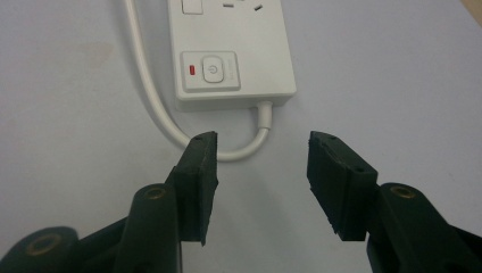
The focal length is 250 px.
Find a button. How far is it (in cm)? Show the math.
Location: (213, 71)
Edges: (202, 69), (222, 69)
Span in pixels = 222 - 202 = 20 px
Actual span ≈ 1.3 cm
Distance from the camera = focal length × actual span / span in pixels = 250 × 1.3 / 20 = 16.2 cm
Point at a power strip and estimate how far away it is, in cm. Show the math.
Location: (233, 66)
Edges: (173, 56), (288, 48)
Span in pixels = √((288 - 173)² + (56 - 48)²) = 115 px
Actual span ≈ 8.3 cm
Distance from the camera = focal length × actual span / span in pixels = 250 × 8.3 / 115 = 18.0 cm
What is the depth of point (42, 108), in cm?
15.9
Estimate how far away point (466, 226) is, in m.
0.22
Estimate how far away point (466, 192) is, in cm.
22.7
